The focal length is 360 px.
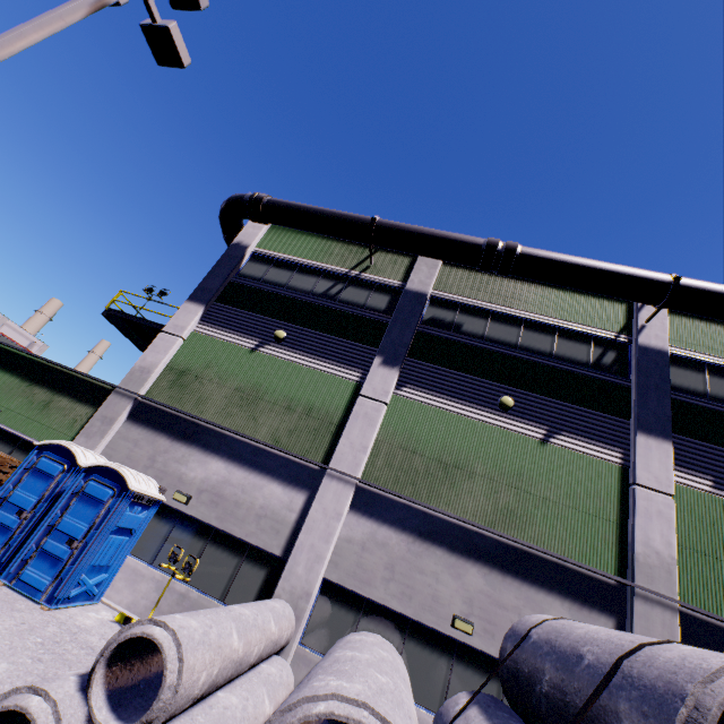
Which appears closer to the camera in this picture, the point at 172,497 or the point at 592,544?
the point at 592,544

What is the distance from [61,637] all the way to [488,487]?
32.5 ft

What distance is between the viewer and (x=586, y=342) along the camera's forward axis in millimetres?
12508

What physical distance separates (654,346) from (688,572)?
21.7ft

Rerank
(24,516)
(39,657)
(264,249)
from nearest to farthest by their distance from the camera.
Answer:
(39,657), (24,516), (264,249)

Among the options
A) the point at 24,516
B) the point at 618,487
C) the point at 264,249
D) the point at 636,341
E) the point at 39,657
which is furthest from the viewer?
the point at 264,249

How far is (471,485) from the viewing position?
402 inches

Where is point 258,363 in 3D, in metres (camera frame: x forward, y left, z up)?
(12.80, 3.66, -0.06)

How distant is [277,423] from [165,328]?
6.06 metres

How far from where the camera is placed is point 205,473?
1089cm

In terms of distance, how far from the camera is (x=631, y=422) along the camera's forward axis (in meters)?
10.8

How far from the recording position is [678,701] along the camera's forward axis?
318 cm

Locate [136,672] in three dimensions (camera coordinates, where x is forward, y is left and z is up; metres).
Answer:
(4.48, 2.80, -3.85)

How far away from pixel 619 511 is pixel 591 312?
6797 millimetres

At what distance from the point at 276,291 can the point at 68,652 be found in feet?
37.8

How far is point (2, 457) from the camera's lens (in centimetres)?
1051

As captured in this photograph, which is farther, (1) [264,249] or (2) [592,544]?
(1) [264,249]

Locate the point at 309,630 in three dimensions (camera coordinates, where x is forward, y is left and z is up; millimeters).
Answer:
(8844, 1285, -6564)

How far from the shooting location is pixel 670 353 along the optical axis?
12.0m

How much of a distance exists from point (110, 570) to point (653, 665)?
10.9 m

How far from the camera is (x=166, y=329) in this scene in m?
13.6

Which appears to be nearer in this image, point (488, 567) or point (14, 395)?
point (488, 567)

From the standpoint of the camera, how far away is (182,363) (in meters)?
13.0
